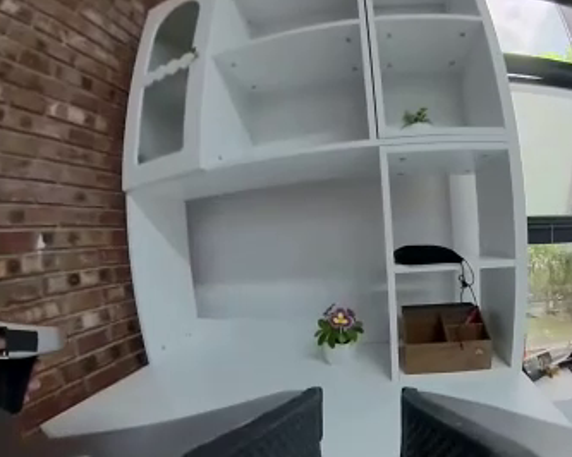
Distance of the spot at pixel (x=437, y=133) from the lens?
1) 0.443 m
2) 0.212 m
1) 0.443 m
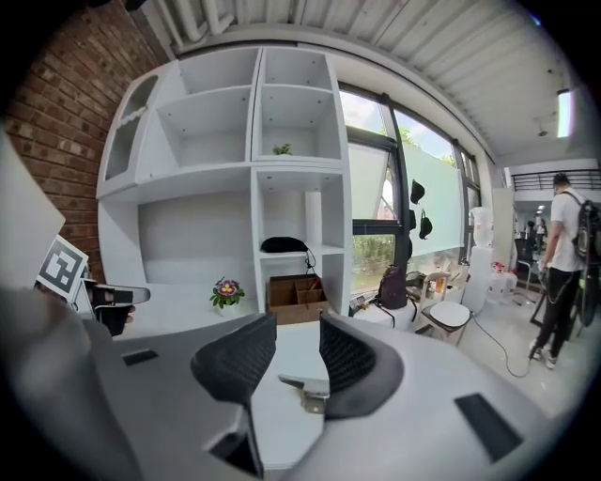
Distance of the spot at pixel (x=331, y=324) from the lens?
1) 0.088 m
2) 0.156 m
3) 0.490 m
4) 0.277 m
1) 0.088 m
